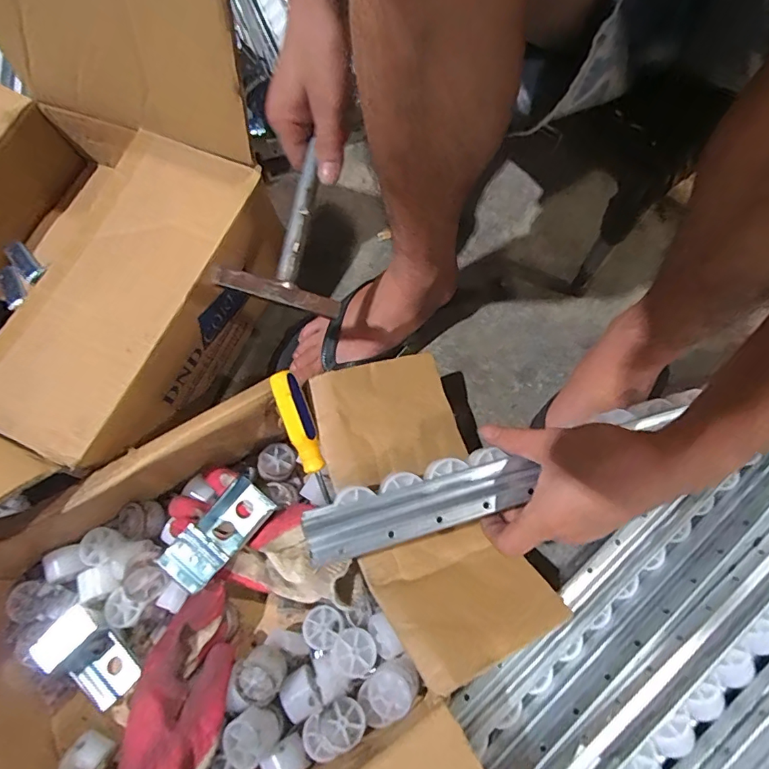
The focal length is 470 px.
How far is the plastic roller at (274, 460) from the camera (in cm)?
46.2
